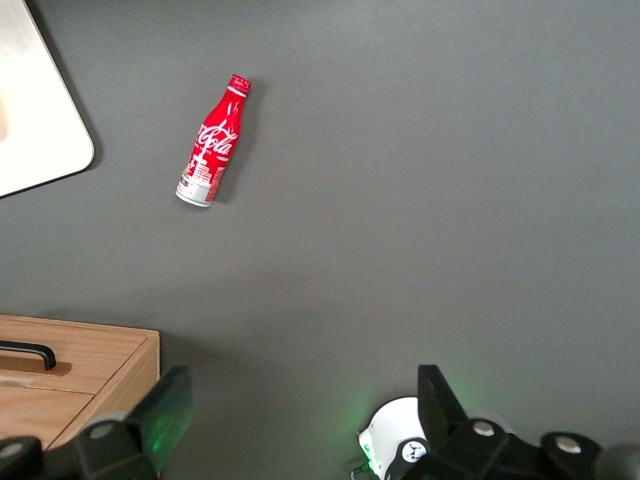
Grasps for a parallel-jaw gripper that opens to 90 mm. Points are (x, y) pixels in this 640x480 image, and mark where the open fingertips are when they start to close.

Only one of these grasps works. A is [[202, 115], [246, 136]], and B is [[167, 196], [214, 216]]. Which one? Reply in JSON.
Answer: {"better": "A", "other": "slips"}

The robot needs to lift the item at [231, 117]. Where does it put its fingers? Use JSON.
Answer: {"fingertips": [[195, 130], [241, 151]]}

